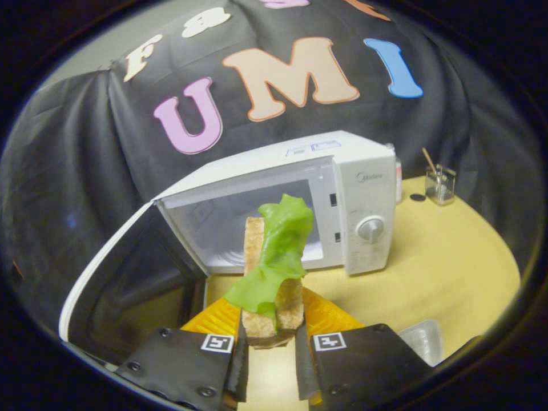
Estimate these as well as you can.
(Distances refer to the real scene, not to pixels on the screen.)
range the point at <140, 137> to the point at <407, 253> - 95.2 centimeters
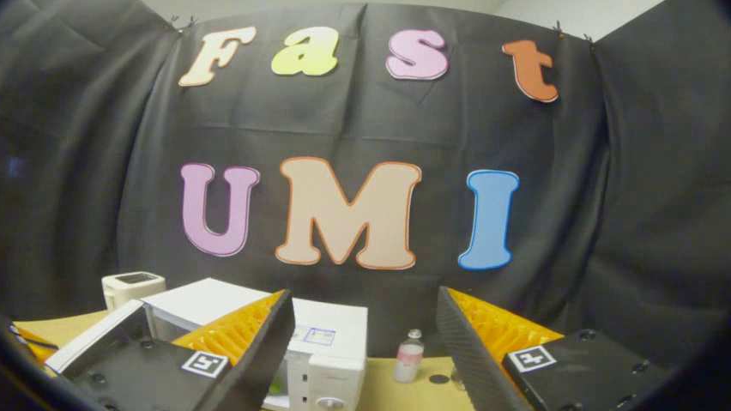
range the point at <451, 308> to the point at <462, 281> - 61.9 centimeters
